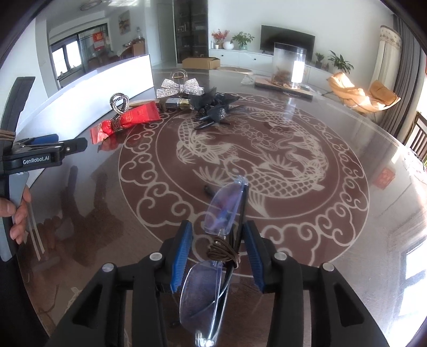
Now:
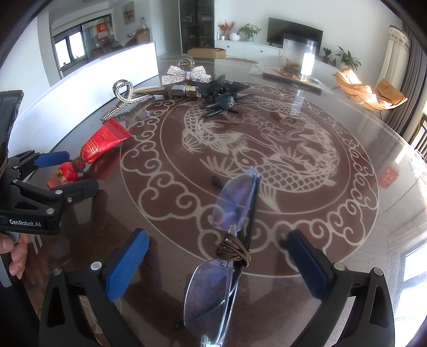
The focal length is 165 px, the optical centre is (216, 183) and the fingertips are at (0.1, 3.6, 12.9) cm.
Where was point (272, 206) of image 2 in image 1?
[260, 211]
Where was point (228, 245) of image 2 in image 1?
[217, 247]
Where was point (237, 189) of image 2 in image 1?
[228, 197]
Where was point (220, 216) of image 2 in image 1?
[212, 222]
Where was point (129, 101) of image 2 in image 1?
[126, 113]
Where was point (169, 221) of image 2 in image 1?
[165, 228]
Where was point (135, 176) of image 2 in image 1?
[133, 186]
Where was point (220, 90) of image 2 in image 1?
[212, 103]
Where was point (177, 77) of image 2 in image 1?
[171, 90]
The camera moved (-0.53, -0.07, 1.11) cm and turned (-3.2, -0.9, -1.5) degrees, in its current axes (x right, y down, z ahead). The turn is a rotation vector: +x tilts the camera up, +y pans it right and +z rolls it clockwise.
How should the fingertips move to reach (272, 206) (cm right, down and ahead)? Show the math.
Match in image 1: (260, 211)
Lens distortion: small
With the camera's turn undone = (260, 211) rotated by (3.2, 0.9, 1.5) degrees = (262, 203)
Parallax in x = 262 − 272 = -10 px
Pixels from centre = 262 − 216 = 46 px
Depth = (focal length × move right − pixels from centre × move ahead) / parallax = (165 × (-0.53) − 46 × 1.11) / (-10) = (-87.45 − 51.06) / (-10) = -138.51 / (-10) = 13.9 cm
Right of the camera ≈ 4.9 cm
Down from the camera ≈ 2.0 cm
From the fingertips = (right, down, depth) − fingertips = (4.9, 2.0, 13.9) − (0.1, 3.6, 12.9) = (4.8, -1.6, 1.0) cm
Between the fingers? maybe
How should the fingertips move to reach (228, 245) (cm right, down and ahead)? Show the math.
Match in image 1: (217, 247)
Lens distortion: small
With the camera's turn undone = (217, 247) rotated by (3.2, 0.9, 1.5) degrees = (218, 237)
Parallax in x = 218 − 228 = -10 px
Pixels from centre = 218 − 216 = 2 px
Depth = (focal length × move right − pixels from centre × move ahead) / parallax = (165 × (-0.53) − 2 × 1.11) / (-10) = (-87.45 − 2.22) / (-10) = -89.67 / (-10) = 9.0 cm
Right of the camera ≈ 0.7 cm
Down from the camera ≈ 3.6 cm
From the fingertips = (right, down, depth) − fingertips = (0.7, 3.6, 9.0) − (0.1, 3.6, 12.9) = (0.6, 0.0, -3.9) cm
Between the fingers? maybe
